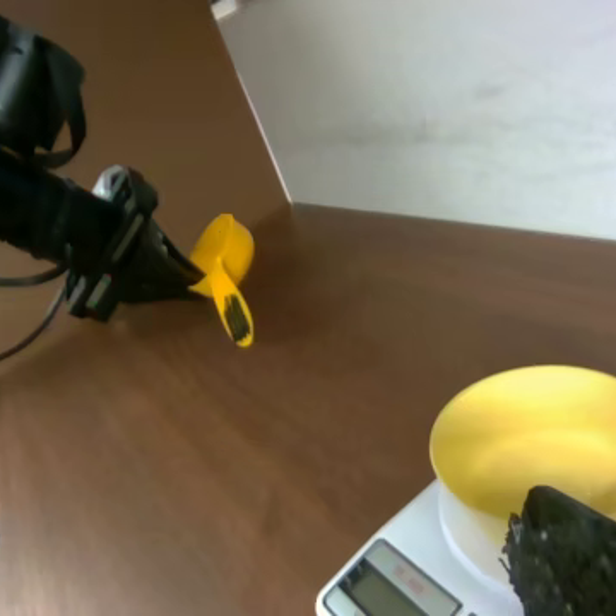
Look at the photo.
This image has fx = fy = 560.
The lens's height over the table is 32.9 cm.
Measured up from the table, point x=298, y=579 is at 0.0 cm.
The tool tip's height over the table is 26.0 cm.
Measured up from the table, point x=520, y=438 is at 4.8 cm.
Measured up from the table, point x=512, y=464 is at 4.3 cm.
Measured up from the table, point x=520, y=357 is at 0.0 cm.
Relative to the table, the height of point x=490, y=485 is 4.4 cm.
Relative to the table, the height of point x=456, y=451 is 6.7 cm.
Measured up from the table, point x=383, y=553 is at 2.2 cm.
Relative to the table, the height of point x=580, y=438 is 4.9 cm.
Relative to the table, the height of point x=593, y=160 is 9.0 cm.
